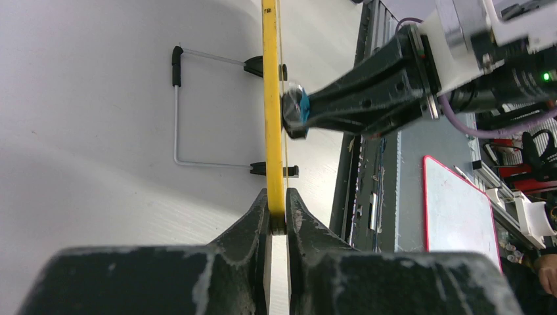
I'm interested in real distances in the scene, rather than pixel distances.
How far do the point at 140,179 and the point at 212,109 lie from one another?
0.412 ft

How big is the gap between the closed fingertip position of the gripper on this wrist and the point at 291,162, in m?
0.277

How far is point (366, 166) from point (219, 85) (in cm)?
31.0

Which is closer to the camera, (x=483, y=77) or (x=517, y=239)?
(x=483, y=77)

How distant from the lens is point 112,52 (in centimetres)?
30.8

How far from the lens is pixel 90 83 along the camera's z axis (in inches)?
11.25

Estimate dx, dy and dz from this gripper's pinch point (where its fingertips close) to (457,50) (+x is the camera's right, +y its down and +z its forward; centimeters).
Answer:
(10.9, -8.5, 2.3)

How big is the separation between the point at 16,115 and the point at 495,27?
14.26 inches

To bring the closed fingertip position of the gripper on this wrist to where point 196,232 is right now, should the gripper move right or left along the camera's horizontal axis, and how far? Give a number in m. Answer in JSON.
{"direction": "left", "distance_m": 0.092}

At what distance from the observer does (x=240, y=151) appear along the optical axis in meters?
0.371

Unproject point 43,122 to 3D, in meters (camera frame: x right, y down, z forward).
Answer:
(-0.216, -0.033, 0.253)

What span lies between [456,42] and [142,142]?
291 mm

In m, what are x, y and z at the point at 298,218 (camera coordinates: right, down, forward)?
(0.006, 0.021, 0.101)

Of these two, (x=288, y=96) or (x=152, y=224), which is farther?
(x=152, y=224)

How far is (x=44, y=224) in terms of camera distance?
0.766ft

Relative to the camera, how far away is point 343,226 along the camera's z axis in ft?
1.511

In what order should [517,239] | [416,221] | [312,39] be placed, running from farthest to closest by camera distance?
[517,239], [416,221], [312,39]

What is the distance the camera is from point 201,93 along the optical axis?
0.362 m

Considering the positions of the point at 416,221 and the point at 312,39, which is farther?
the point at 416,221

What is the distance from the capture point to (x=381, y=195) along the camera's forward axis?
53.9 cm

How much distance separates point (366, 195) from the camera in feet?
1.685

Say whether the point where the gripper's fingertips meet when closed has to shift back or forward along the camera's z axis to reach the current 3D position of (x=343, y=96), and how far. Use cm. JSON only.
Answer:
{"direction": "forward", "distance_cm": 10.6}

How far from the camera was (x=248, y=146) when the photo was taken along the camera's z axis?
1.255ft

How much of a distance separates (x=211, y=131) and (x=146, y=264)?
33.2cm

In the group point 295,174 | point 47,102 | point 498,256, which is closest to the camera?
point 47,102

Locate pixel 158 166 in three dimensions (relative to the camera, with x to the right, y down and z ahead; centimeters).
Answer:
(-13.3, 0.8, 30.3)

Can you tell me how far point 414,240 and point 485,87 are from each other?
0.404 metres
